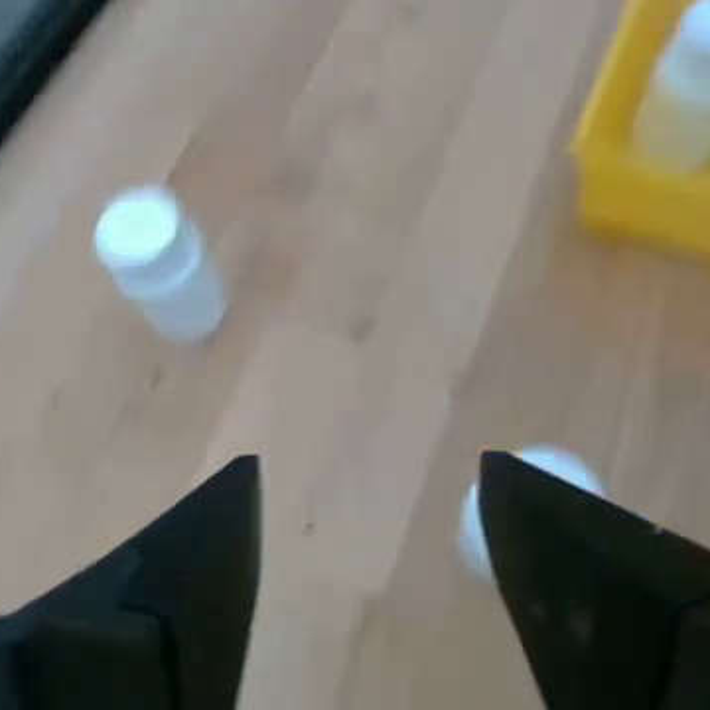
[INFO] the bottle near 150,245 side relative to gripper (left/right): left
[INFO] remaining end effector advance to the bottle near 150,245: 15.4 centimeters
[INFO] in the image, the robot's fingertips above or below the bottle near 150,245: below
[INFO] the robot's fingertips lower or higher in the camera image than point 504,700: higher
